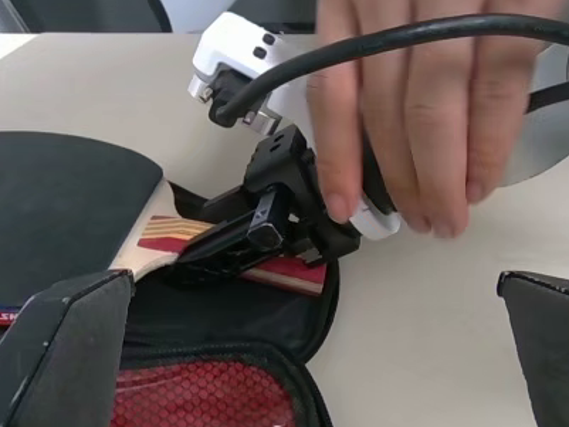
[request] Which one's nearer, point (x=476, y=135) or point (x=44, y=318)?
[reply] point (x=44, y=318)
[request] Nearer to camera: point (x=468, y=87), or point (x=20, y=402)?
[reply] point (x=20, y=402)
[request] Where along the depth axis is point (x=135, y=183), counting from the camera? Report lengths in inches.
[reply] 12.7 in
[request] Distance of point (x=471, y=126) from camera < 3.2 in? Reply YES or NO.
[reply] NO
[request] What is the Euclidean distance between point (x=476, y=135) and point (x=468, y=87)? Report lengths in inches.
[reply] 0.6 in
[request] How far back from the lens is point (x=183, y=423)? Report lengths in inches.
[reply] 8.8 in
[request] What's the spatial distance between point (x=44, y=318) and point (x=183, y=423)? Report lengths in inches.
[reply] 6.6 in
